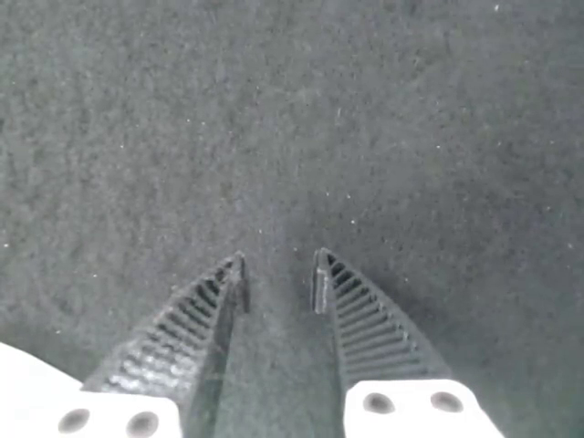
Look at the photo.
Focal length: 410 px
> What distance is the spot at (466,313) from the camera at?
Looks like 12.9 cm.
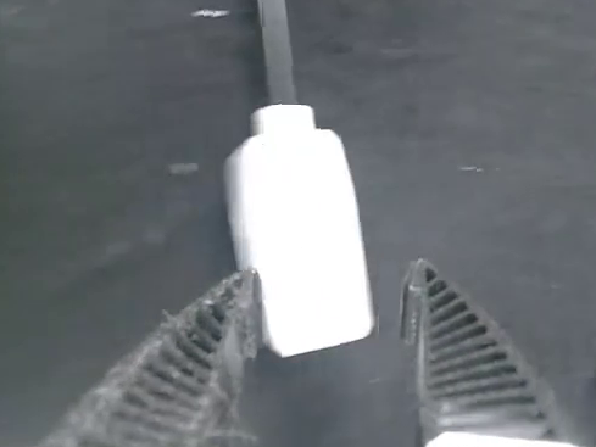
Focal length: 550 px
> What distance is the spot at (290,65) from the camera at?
Looks like 14.5 cm.
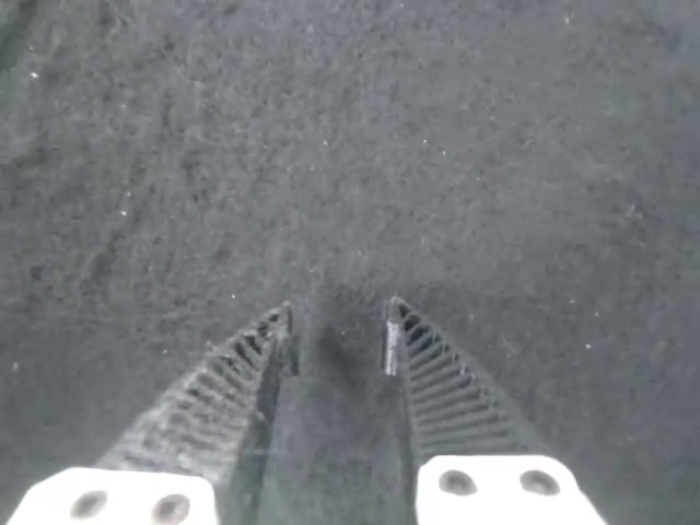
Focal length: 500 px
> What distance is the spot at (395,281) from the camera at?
Looks like 13.2 cm.
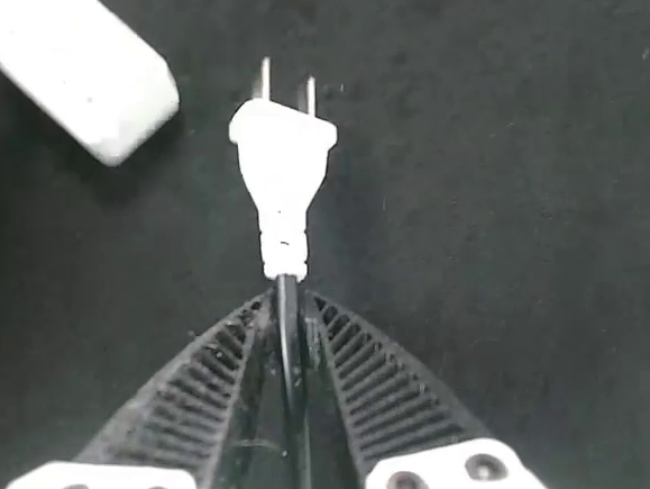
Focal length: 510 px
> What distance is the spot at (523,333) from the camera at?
Looks like 16.9 cm.
